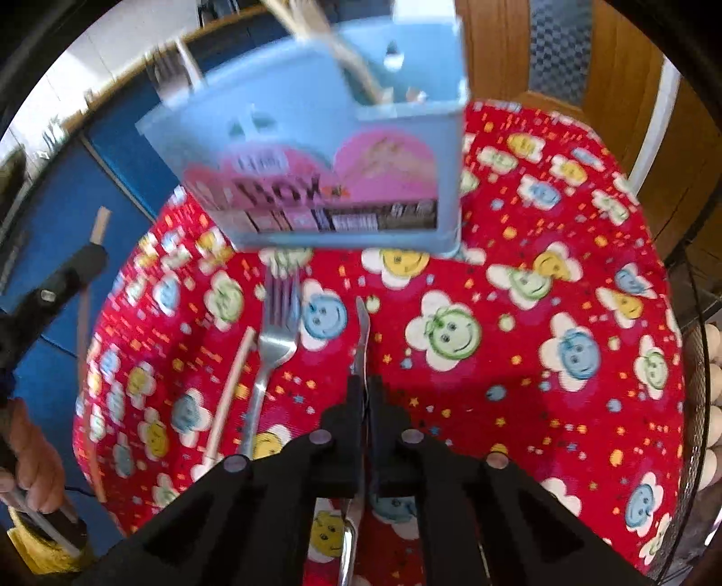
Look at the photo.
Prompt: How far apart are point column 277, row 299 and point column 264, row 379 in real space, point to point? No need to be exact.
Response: About 5 centimeters.

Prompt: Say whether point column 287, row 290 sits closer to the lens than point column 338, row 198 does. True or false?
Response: False.

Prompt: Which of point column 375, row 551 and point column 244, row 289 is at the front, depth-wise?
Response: Point column 375, row 551.

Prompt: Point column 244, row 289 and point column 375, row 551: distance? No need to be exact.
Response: About 18 centimeters.

